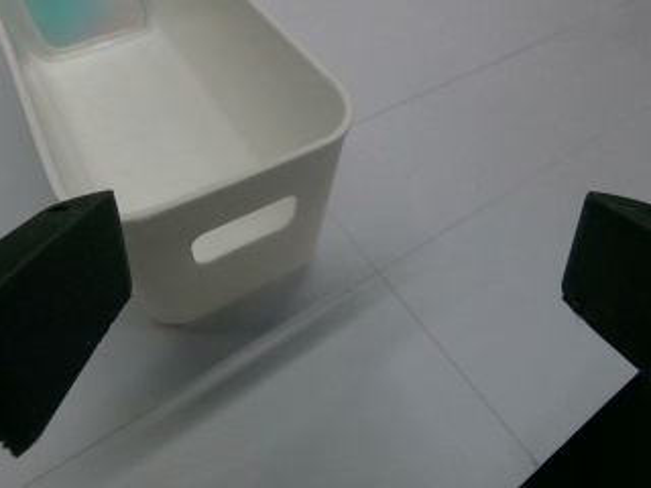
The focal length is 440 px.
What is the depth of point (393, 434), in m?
0.185
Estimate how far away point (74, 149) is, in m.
0.249
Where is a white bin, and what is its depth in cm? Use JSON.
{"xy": [186, 112], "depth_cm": 27.1}
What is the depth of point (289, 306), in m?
0.212
